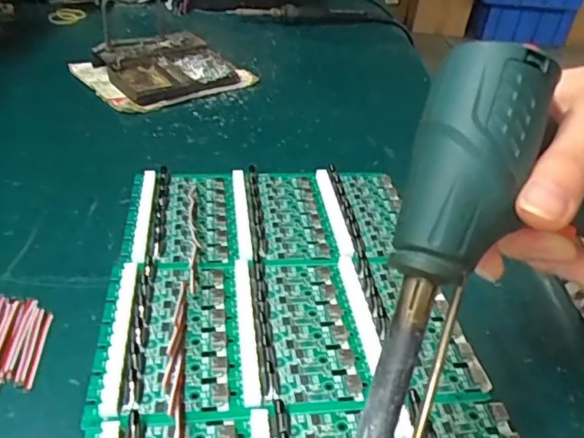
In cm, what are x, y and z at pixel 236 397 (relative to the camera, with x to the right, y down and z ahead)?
(-2.6, 8.3, 25.1)

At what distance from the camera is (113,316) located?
0.922ft

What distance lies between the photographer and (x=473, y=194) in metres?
0.182

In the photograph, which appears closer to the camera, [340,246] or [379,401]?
[379,401]

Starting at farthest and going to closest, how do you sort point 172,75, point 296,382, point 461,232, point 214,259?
point 172,75 → point 214,259 → point 296,382 → point 461,232

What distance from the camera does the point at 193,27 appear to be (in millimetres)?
688

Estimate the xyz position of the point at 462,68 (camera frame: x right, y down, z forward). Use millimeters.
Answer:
(61, -54, 193)

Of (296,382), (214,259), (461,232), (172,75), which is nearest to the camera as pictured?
(461,232)

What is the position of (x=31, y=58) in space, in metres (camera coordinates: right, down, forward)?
(-0.270, -0.166, 0.558)

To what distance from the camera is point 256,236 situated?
0.344 meters

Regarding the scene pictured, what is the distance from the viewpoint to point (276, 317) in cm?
29.3

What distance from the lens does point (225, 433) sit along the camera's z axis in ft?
0.773

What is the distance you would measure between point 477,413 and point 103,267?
0.218 meters

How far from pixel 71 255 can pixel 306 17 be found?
1.644 feet

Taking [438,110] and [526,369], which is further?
[526,369]

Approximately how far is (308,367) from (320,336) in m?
0.021

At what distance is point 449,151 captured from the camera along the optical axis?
188mm

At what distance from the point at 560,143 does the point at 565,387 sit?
5.57 inches

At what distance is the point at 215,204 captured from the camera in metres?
0.373

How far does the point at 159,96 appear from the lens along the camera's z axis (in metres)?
0.494

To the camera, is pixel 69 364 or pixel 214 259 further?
pixel 214 259

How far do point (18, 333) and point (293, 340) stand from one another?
0.456 ft

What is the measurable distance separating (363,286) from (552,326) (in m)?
0.107
